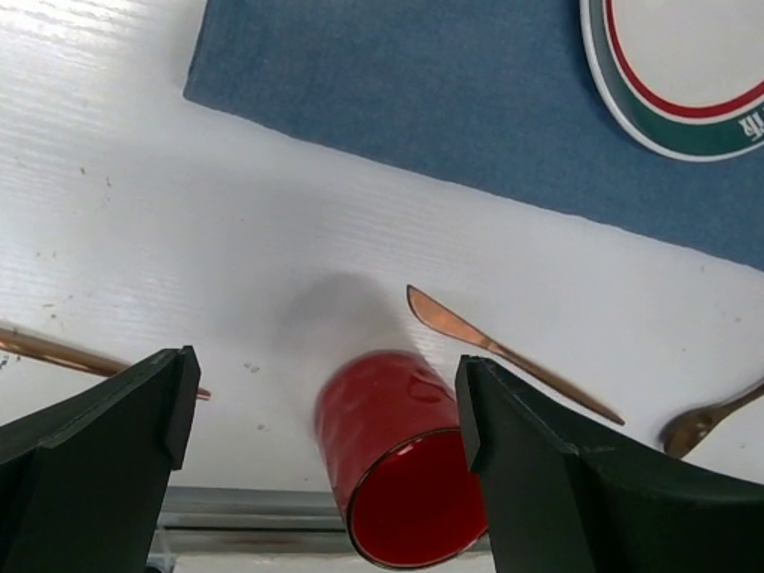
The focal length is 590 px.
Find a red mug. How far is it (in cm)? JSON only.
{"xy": [404, 485], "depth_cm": 33.4}
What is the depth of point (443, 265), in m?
0.33
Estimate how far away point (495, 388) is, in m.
0.12
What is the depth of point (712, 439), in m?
0.47
